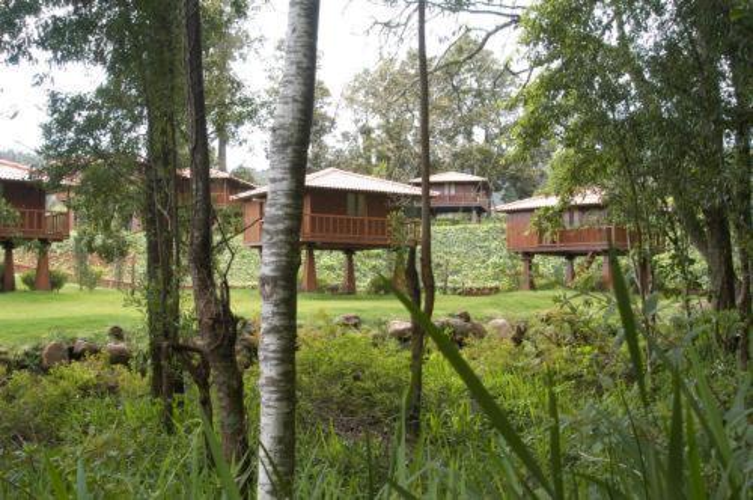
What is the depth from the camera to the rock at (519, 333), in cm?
1318.0
